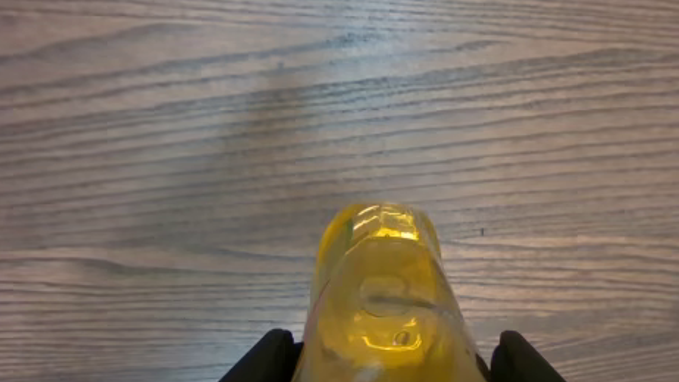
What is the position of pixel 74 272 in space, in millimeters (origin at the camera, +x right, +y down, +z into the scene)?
(-143, 44, 276)

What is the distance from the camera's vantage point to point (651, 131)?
0.939 ft

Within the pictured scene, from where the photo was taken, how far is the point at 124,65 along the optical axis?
10.13 inches

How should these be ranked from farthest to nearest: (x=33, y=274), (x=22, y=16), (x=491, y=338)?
1. (x=491, y=338)
2. (x=33, y=274)
3. (x=22, y=16)

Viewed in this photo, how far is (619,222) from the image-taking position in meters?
0.297

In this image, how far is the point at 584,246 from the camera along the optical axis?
0.298 meters

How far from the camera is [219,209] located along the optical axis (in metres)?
0.275

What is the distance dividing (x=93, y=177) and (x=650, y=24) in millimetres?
335

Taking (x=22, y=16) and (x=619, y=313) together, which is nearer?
(x=22, y=16)

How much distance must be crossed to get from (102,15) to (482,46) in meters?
0.202

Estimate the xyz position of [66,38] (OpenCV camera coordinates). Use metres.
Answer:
(-0.136, -0.076, 0.253)

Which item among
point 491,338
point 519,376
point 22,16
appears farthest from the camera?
point 491,338

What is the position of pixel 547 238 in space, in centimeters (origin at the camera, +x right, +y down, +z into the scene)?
(13.4, 3.1, 29.5)

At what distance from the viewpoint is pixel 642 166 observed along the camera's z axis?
291mm

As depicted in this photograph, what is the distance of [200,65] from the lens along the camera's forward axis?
260 millimetres

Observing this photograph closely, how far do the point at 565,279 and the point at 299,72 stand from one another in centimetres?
21.4

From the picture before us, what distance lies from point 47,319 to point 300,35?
0.684 feet

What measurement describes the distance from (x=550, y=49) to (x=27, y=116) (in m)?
0.287

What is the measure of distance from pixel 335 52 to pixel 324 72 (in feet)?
0.042

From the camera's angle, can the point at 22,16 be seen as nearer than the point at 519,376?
No

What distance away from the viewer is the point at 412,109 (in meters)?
0.272

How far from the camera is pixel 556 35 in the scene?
0.270 m
